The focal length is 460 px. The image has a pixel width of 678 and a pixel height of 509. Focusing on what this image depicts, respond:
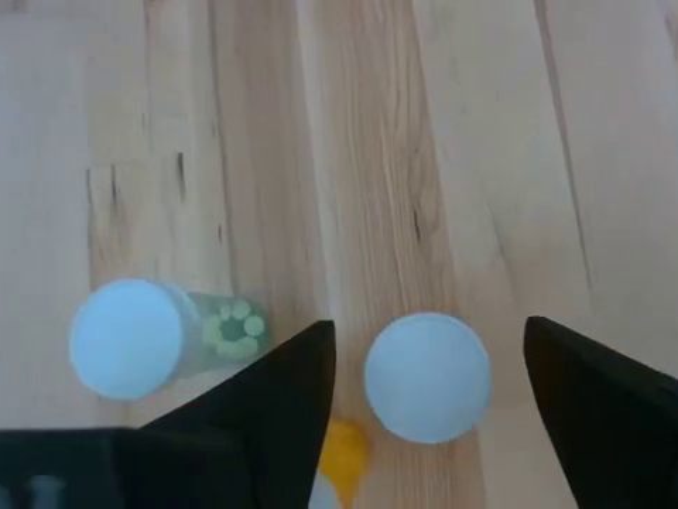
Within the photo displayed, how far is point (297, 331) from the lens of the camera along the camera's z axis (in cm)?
16.0

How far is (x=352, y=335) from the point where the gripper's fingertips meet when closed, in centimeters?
5.2

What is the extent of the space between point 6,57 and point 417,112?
0.551ft

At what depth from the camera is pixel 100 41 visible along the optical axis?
0.629ft

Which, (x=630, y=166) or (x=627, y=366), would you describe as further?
(x=630, y=166)

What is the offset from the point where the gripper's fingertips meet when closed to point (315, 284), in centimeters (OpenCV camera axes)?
(-2.9, -1.0, 5.3)

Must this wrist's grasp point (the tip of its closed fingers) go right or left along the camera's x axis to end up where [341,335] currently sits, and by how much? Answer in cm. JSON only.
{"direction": "left", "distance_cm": 2.0}

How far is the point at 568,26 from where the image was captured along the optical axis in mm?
157

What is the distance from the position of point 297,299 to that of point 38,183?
11.2 cm

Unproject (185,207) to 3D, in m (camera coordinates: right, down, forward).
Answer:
(-0.056, -0.017, 0.174)

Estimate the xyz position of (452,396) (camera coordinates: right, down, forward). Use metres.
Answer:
(0.023, 0.028, 0.089)

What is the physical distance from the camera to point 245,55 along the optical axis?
179 millimetres

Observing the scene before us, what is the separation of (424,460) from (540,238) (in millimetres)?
83

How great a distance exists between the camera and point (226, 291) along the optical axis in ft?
0.548

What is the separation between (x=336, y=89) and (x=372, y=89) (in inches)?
0.52

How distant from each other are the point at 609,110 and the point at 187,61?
15.8cm

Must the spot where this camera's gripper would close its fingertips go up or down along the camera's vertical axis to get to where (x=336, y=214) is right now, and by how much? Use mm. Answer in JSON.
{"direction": "up", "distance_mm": 34}

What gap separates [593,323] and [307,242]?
0.101 m

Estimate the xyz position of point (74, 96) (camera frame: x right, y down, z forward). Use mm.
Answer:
(-103, -62, 190)

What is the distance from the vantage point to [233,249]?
16.9 cm

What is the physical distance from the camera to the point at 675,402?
59 millimetres

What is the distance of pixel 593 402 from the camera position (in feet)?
0.234

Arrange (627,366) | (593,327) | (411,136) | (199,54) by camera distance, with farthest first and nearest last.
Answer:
1. (199,54)
2. (411,136)
3. (593,327)
4. (627,366)

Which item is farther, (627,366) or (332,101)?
(332,101)

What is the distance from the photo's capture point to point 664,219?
142 mm

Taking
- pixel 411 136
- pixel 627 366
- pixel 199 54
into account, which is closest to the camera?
pixel 627 366

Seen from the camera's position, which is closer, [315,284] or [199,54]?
[315,284]
